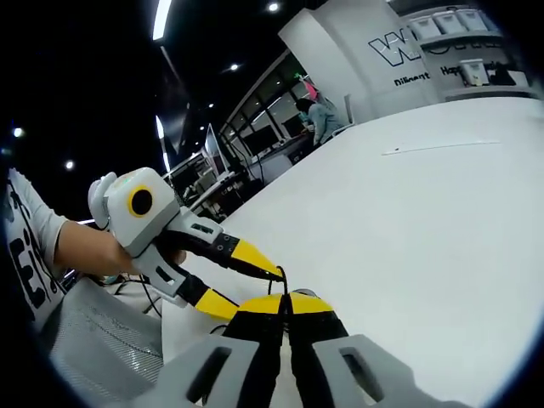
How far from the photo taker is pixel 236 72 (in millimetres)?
2841

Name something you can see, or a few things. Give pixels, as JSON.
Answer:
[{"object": "ring", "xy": [285, 285]}]

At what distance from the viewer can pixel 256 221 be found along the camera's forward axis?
1.392 ft

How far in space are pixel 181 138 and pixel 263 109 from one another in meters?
3.69

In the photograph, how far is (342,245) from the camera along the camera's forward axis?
0.651 ft

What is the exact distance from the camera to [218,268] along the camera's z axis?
0.32 meters

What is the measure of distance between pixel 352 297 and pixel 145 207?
0.644ft

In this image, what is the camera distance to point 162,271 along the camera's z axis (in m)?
0.12

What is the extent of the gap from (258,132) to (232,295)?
2.73m

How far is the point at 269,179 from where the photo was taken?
93.52 inches

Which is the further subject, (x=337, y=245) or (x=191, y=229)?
(x=337, y=245)

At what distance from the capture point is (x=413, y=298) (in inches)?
3.73

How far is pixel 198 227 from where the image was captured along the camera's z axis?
16.4 centimetres

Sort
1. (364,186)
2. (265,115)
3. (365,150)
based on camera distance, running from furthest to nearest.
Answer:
(265,115) > (365,150) > (364,186)

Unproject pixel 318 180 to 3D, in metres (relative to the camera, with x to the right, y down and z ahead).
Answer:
(0.094, -0.069, 0.435)

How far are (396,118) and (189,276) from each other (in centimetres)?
87.4

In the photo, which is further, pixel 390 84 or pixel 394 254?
pixel 390 84

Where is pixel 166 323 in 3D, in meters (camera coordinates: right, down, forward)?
(-0.208, 0.209, 0.227)
